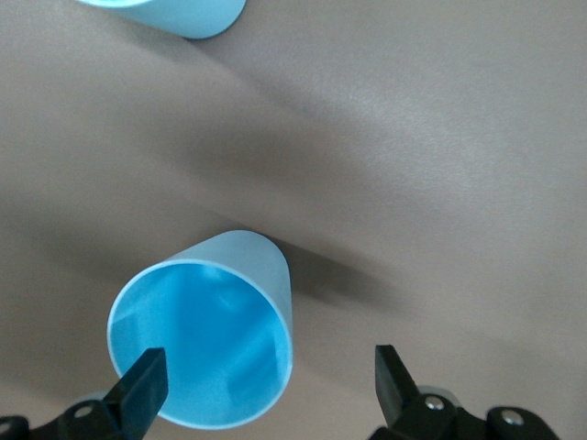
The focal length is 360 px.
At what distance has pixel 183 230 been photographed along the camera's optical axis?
21.8 centimetres

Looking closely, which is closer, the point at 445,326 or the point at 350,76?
the point at 350,76

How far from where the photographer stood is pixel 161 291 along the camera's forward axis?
0.601 ft

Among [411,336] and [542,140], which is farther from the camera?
[411,336]

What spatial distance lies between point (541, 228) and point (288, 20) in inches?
7.09

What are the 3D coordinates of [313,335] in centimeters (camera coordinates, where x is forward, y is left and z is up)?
(22.7, -1.1, -7.3)

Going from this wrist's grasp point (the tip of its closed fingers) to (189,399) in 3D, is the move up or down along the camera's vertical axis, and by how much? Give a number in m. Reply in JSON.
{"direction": "down", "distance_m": 0.020}

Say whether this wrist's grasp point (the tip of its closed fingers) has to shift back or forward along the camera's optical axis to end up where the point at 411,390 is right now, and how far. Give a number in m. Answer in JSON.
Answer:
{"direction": "back", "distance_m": 0.050}

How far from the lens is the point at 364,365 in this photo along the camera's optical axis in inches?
9.00

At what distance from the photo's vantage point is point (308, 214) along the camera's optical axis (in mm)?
209

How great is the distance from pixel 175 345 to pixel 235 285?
5.2 centimetres

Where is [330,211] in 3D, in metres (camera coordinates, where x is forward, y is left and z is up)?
(0.207, -0.020, 0.006)

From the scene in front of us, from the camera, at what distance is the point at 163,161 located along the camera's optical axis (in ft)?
0.69

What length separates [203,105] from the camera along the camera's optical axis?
0.655 ft

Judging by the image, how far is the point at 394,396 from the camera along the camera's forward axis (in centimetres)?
11.8

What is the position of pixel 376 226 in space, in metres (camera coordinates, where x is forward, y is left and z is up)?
(0.207, -0.047, -0.003)

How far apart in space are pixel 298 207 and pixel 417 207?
0.07 meters

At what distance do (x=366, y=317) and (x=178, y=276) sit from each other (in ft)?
0.38

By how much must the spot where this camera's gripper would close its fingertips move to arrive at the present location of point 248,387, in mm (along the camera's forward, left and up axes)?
(-2, 11, -16)

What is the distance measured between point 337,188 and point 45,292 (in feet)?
0.68

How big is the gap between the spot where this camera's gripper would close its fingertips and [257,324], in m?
0.04

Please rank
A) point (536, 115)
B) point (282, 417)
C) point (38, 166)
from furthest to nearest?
point (282, 417), point (38, 166), point (536, 115)

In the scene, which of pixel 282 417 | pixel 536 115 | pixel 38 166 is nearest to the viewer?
pixel 536 115

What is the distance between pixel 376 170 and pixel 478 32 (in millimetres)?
85

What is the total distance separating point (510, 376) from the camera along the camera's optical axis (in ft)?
0.73

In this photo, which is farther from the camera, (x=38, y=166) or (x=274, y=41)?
(x=38, y=166)

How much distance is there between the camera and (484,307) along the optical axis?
212 millimetres
